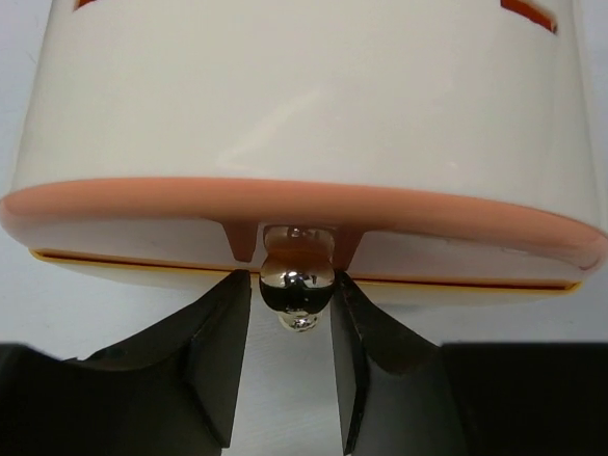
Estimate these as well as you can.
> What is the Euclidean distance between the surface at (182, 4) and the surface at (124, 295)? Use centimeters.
26.9 centimeters
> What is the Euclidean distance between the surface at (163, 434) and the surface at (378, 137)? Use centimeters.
8.4 centimeters
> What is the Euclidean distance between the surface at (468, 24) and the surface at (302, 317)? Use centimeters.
10.1 centimeters
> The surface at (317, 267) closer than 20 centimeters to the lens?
yes
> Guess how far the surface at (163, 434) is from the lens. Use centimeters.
6.6 centimeters
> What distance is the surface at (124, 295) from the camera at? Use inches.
13.1 inches
